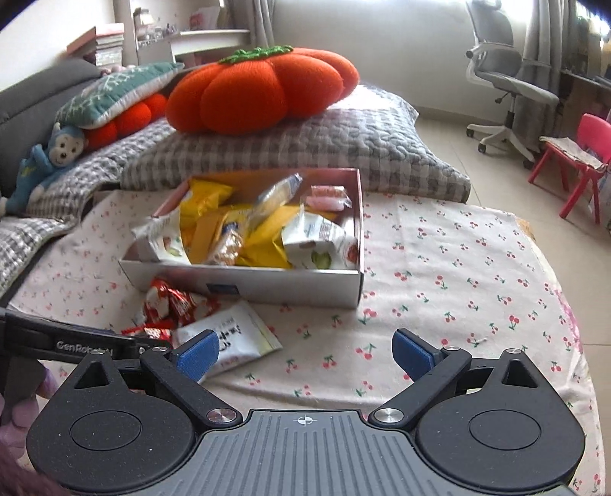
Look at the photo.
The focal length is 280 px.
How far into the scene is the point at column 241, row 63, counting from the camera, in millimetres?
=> 390
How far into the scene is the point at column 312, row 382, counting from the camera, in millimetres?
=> 205
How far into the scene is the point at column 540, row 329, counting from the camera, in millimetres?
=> 211
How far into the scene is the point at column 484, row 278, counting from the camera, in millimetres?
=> 269
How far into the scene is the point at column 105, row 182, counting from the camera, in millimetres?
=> 461
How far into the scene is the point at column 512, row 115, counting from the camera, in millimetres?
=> 1247
